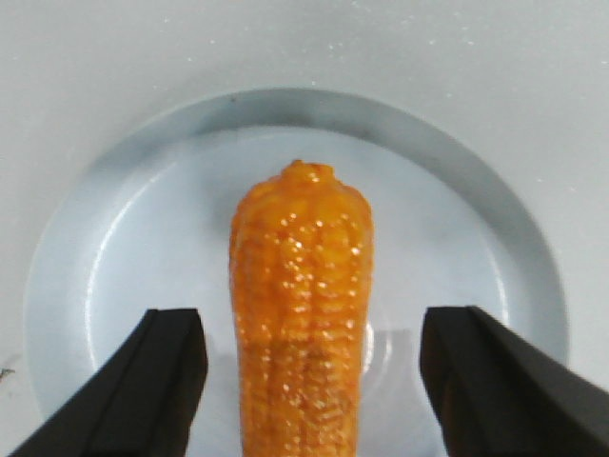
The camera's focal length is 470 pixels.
Q1. In this picture, how far from the camera is pixel <414, 421>?
A1. roughly 7.2 inches

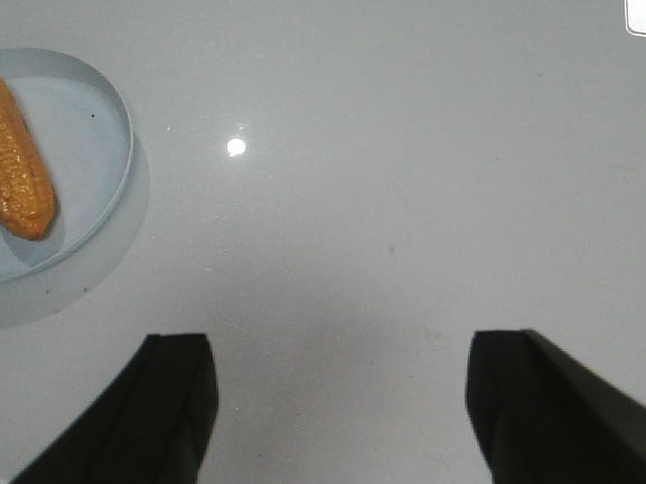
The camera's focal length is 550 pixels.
Q2. In this picture, how far from the camera is pixel <324, 75>?
A2. roughly 16.8 inches

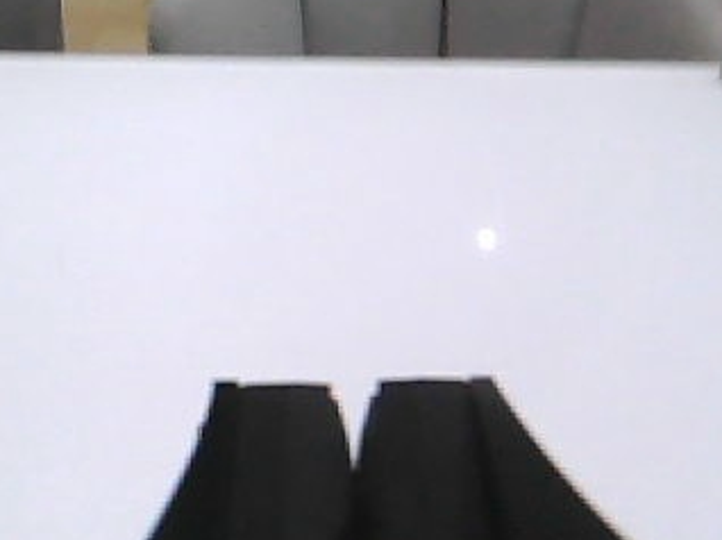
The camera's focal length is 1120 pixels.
Q3. In this picture, how far from the camera is pixel <255, 1>?
A3. roughly 37.5 inches

